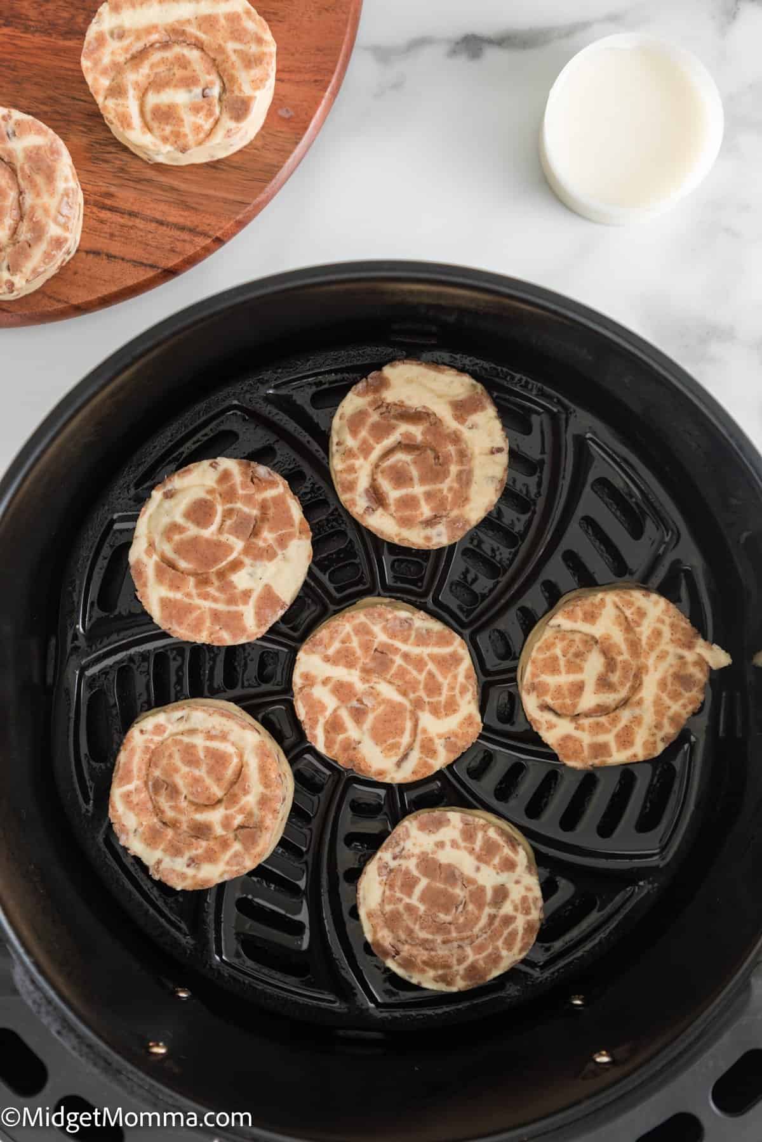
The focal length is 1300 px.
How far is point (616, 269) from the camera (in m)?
0.44
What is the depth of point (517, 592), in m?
0.43
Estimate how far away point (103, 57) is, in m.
0.41
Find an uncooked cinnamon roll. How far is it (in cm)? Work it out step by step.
Location: (613, 675)
Edge pixels: (526, 712), (701, 639)
Size in the image = √((701 − 526)² + (712 − 639)²) = 190 px
Real size ≈ 6.2 cm
Depth = focal length × real size / size in the image = 1300 × 6.2 / 190 = 42.4 cm
